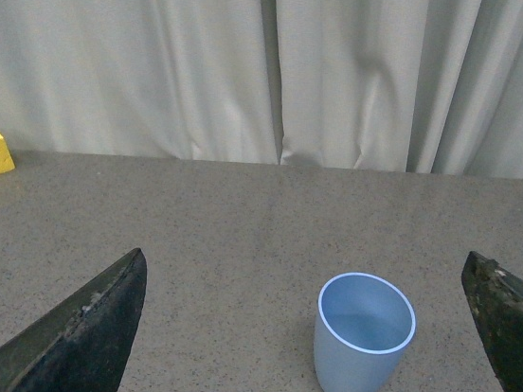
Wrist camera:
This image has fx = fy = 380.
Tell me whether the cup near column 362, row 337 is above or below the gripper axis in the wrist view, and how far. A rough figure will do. Nudge it 9 inches down.
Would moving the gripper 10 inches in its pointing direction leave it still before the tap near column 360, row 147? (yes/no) There isn't a tap in this view.
